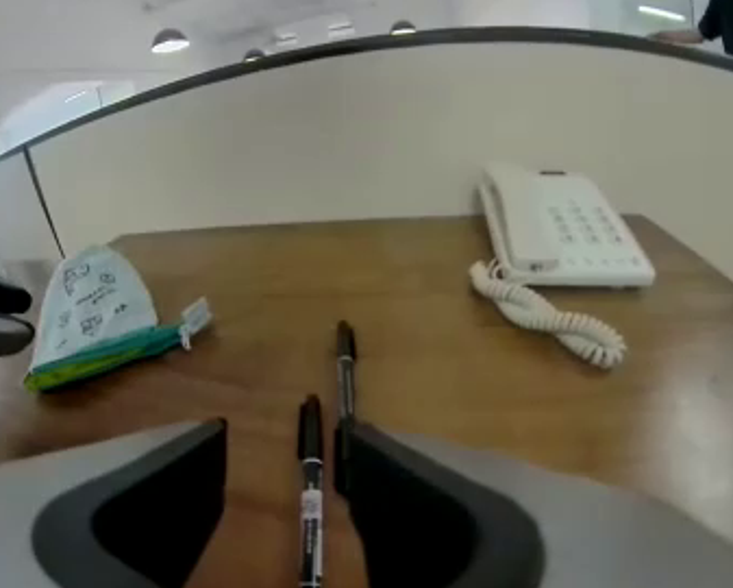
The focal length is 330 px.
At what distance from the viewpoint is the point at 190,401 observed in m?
0.218

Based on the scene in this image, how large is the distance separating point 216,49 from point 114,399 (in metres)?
6.262

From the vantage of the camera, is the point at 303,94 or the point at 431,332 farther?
the point at 303,94

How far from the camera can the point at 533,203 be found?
1.116 ft

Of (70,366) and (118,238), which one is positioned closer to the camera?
(70,366)

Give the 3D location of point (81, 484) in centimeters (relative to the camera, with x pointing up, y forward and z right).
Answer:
(-4.0, 4.5, -5.3)

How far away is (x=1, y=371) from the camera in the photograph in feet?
0.710

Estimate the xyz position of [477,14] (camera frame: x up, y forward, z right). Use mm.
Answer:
(3512, 3409, 1625)

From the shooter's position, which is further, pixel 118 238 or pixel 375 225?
pixel 118 238

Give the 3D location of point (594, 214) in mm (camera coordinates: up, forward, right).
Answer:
(85, 355, 271)

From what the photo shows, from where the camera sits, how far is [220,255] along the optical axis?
1.449ft

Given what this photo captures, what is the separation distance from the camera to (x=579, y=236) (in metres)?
0.329

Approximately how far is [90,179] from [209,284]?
48.4cm

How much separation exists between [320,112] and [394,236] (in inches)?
8.59

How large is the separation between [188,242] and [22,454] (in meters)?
0.416

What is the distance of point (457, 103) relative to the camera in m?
0.427

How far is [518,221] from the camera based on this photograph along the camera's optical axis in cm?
32.2

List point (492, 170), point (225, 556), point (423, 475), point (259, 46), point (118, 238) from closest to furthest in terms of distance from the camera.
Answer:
point (423, 475) < point (225, 556) < point (492, 170) < point (118, 238) < point (259, 46)

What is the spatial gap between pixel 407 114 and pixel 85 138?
640mm

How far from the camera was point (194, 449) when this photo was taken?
77mm

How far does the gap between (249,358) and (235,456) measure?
93 mm

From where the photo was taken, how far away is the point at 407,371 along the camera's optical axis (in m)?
0.247

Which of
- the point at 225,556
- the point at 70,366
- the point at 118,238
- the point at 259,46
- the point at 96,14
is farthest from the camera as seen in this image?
the point at 259,46
